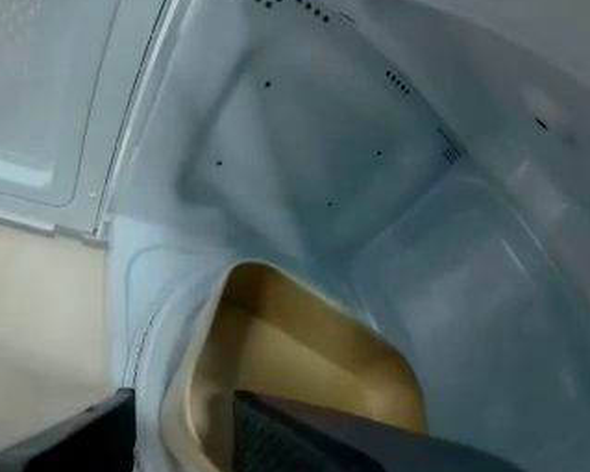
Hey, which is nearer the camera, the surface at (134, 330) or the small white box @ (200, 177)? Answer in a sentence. There isn't a small white box in this view.
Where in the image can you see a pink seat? No pink seat in view, so I can't say.
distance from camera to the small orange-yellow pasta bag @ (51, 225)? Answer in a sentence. I can't spot any small orange-yellow pasta bag.
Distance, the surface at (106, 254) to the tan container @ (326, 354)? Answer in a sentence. The tan container @ (326, 354) lies at a distance from the surface at (106, 254) of about 18.2 cm.
